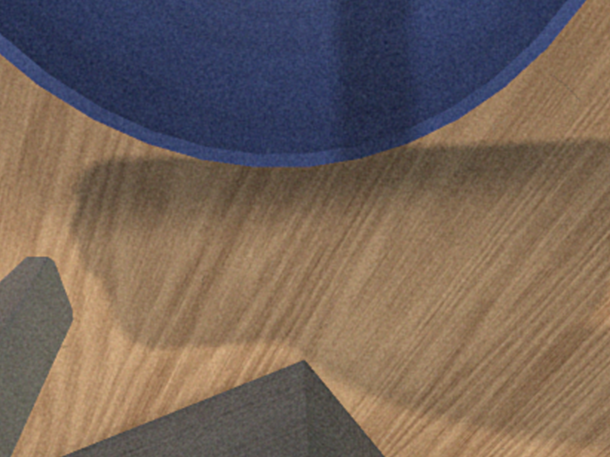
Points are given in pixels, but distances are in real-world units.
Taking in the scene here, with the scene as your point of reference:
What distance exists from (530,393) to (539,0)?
0.155 metres

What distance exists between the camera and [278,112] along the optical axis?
0.130 m

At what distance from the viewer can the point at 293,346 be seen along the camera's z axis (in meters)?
0.204

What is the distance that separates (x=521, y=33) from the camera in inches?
4.48

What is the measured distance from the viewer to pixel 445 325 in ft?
0.658

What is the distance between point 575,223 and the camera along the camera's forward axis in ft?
0.581

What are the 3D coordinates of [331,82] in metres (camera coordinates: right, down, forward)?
(0.005, -0.030, 0.131)

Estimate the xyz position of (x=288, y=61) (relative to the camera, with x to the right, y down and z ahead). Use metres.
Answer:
(-0.003, -0.034, 0.133)

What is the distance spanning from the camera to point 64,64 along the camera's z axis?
0.383 ft

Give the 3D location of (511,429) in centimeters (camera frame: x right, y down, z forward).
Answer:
(7.7, 7.5, 23.6)

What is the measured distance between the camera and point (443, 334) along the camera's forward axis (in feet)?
0.666

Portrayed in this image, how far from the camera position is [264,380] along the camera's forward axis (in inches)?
8.26

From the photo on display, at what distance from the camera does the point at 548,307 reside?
0.648ft
